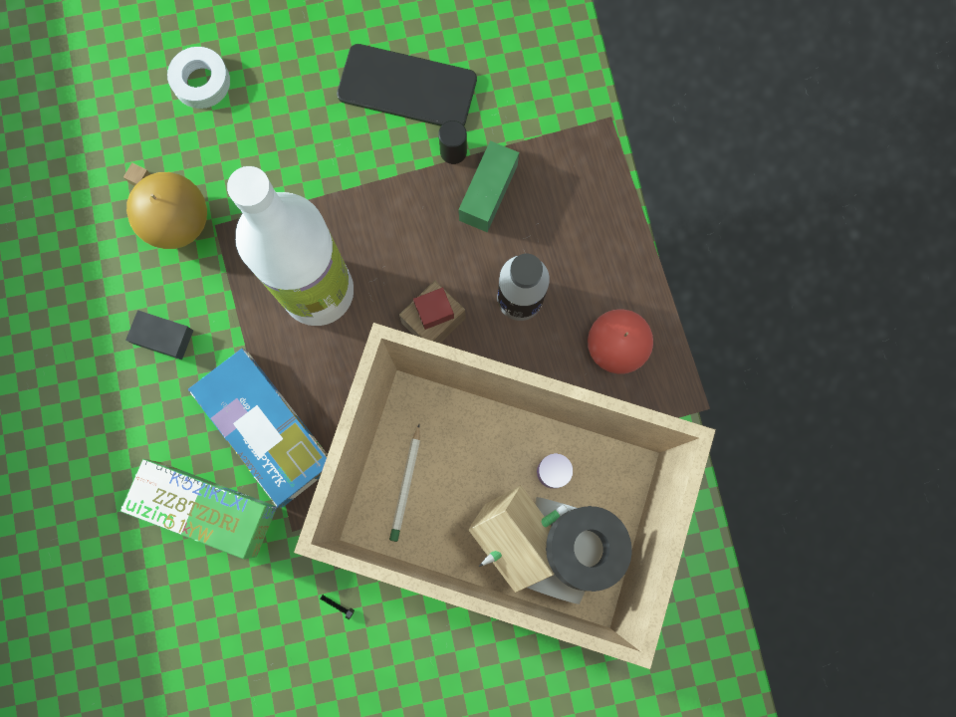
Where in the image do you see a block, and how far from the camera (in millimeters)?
(159, 335), 925 millimeters

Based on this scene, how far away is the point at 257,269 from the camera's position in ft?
2.500

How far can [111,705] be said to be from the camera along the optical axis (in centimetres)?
88.3

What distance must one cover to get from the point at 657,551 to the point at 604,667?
0.174m

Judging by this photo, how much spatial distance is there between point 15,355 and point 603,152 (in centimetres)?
65.0

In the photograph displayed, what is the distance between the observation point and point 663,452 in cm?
90.2

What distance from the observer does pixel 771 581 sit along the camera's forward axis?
175.6cm

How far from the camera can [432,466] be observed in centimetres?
92.2

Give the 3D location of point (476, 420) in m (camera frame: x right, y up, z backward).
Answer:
(-0.002, -0.063, -0.930)

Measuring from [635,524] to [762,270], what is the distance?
1095 mm

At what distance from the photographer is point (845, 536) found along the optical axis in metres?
1.772

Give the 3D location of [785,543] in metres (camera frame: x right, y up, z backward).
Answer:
(0.593, -0.356, -1.768)

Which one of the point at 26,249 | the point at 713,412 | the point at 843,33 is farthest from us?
the point at 843,33

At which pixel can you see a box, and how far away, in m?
(261,427), 0.903 m

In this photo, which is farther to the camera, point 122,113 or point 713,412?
point 713,412

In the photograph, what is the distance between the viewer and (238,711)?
0.883 m

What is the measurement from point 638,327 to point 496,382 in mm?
169

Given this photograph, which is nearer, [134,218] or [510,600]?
[510,600]

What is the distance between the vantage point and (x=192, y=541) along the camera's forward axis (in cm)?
91.1
